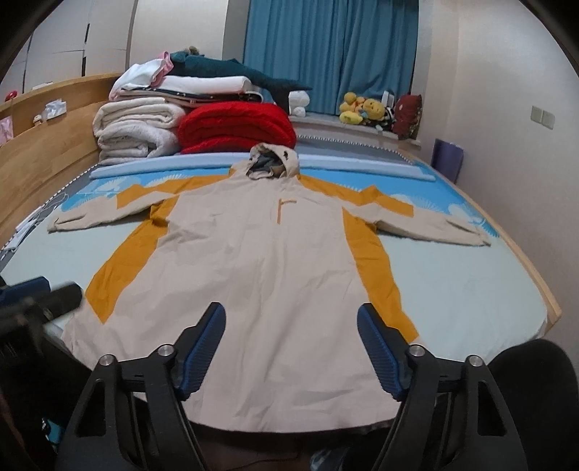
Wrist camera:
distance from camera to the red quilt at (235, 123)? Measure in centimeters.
87.5 centimetres
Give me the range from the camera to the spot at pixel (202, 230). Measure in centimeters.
45.9 centimetres
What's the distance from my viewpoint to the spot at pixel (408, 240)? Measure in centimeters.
53.8 centimetres
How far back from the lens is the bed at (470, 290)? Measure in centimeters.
40.6 centimetres
